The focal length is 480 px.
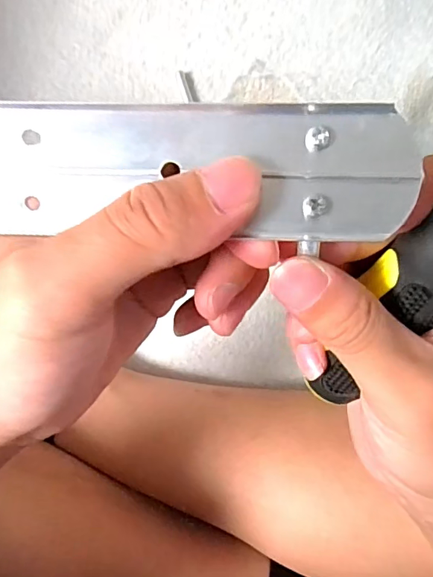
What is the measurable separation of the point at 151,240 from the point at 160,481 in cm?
21.5

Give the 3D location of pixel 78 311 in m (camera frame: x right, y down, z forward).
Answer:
(-0.032, 0.006, 0.110)

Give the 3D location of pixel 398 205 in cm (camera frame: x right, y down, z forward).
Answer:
(4.7, -2.1, 12.3)

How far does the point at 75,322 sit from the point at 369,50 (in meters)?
0.302

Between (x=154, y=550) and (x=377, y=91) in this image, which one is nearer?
(x=154, y=550)

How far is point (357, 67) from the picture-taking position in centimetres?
32.5

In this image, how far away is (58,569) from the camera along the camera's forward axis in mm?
244

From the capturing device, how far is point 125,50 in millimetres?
317

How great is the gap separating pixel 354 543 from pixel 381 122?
0.738 feet

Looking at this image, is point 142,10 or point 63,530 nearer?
point 63,530

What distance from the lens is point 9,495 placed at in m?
0.246

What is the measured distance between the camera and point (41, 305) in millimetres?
106

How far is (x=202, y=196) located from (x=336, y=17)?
0.274 m

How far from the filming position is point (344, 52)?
1.064 ft

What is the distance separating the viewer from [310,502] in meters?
0.257

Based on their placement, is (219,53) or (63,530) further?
(219,53)

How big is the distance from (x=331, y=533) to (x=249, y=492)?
5.0 cm

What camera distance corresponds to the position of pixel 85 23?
0.315 meters

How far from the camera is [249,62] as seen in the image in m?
0.321

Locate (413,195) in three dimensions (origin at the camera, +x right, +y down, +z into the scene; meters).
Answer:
(0.050, -0.023, 0.122)

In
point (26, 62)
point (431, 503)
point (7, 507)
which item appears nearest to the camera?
point (431, 503)

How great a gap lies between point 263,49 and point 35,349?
0.923 ft

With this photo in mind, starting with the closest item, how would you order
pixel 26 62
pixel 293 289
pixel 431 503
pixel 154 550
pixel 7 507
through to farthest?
pixel 293 289, pixel 431 503, pixel 7 507, pixel 154 550, pixel 26 62
